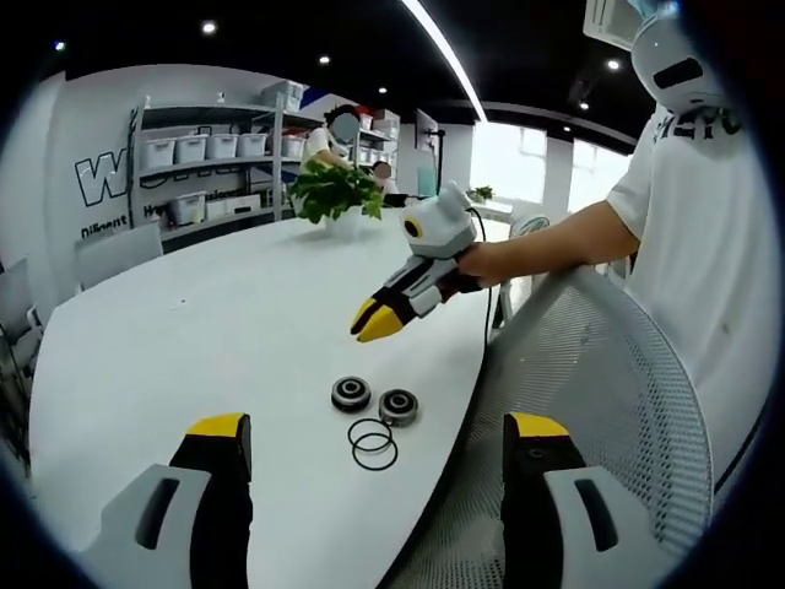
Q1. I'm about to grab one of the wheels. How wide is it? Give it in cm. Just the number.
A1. 4.3

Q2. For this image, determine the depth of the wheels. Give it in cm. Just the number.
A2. 26.7

